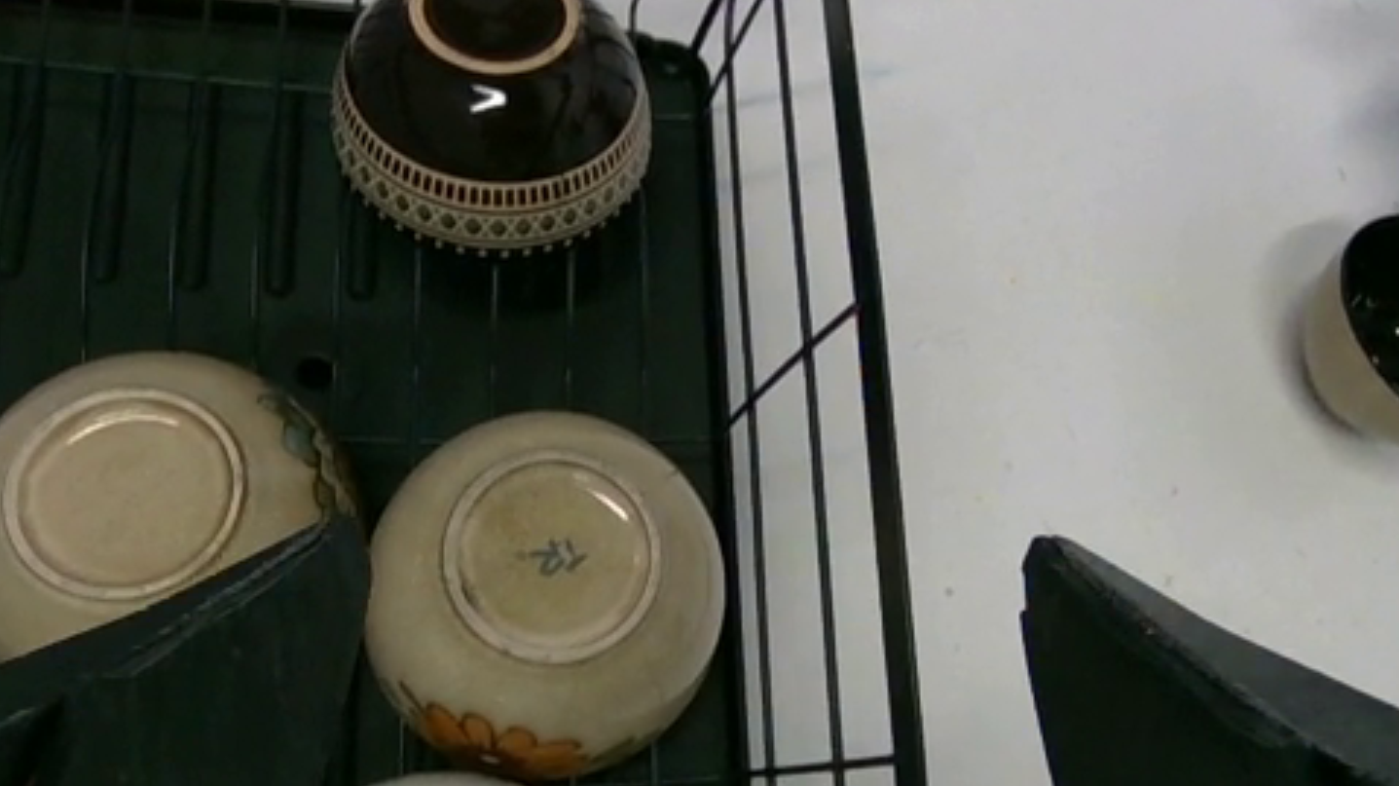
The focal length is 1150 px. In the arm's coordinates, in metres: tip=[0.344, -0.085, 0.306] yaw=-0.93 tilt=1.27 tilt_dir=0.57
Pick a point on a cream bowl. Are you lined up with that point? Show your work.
Cream bowl: pixel (544, 623)
Spot straight below the gripper: (564, 721)
Offset right in the picture: about -0.008 m
Offset up in the picture: about 0.024 m
Picture right, in the arm's axes = (cos(yaw), sin(yaw)) = (cos(-0.93), sin(-0.93)) = (0.598, -0.802)
Picture up, in the arm's axes = (-sin(yaw), cos(yaw)) = (0.802, 0.598)
Move = offset right * picture right + offset up * picture up = -0.008 * (0.598, -0.802) + 0.024 * (0.802, 0.598) = (0.014, 0.021) m
Target = tip + move = (0.344, -0.085) + (0.014, 0.021) = (0.358, -0.064) m
Distance to move = sqrt(0.014^2 + 0.021^2) = 0.025 m
Lined up (within 0.02 m)? 0.025 >= 0.02, so no
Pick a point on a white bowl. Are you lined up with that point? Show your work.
White bowl: pixel (141, 471)
Spot straight below the gripper: (564, 721)
Offset right in the picture: about -0.117 m
Offset up in the picture: about 0.057 m
Picture right, in the arm's axes = (cos(yaw), sin(yaw)) = (cos(-0.93), sin(-0.93)) = (0.598, -0.802)
Picture up, in the arm's axes = (-sin(yaw), cos(yaw)) = (0.802, 0.598)
Move = offset right * picture right + offset up * picture up = -0.117 * (0.598, -0.802) + 0.057 * (0.802, 0.598) = (-0.024, 0.128) m
Target = tip + move = (0.344, -0.085) + (-0.024, 0.128) = (0.320, 0.043) m
Distance to move = sqrt((-0.024)^2 + 0.128^2) = 0.130 m
Lined up (within 0.02 m)? 0.130 >= 0.02, so no
